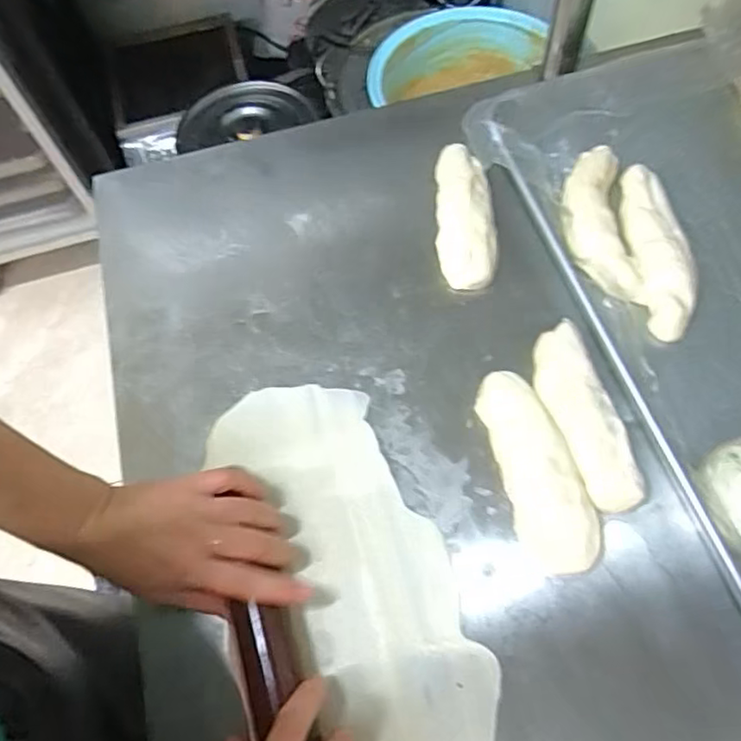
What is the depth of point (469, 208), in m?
0.54
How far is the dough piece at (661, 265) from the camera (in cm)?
53.2
